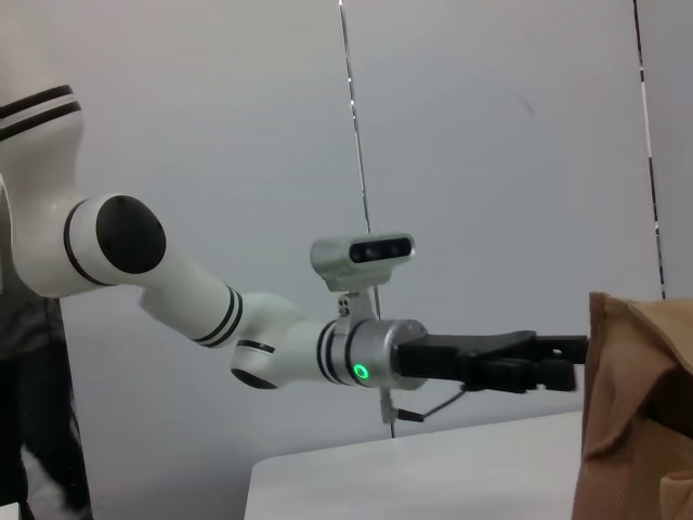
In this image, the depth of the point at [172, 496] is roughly 34 in.
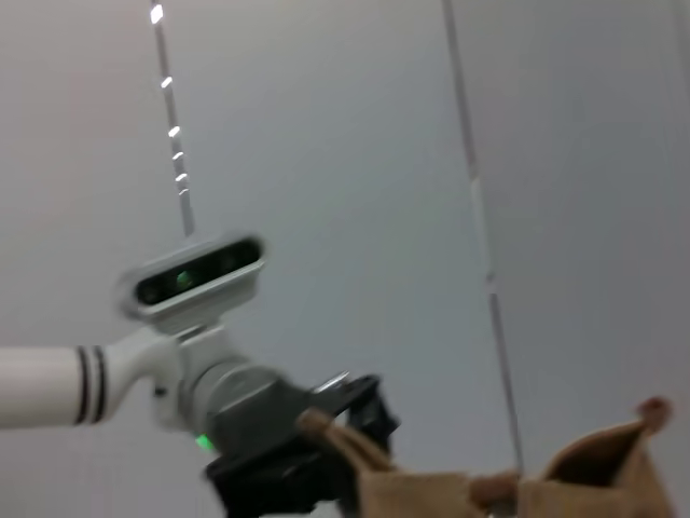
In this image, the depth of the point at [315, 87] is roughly 37 in.
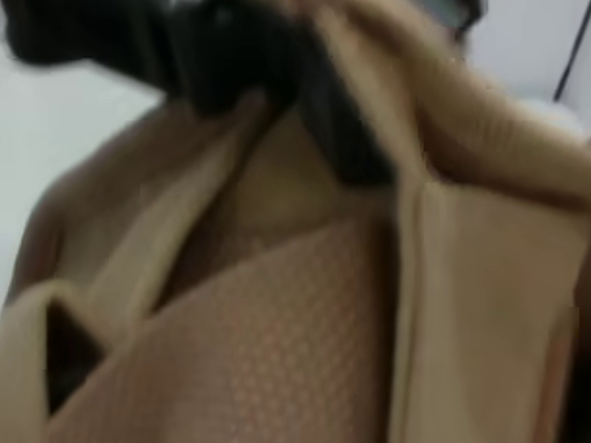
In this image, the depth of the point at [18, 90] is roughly 29 in.
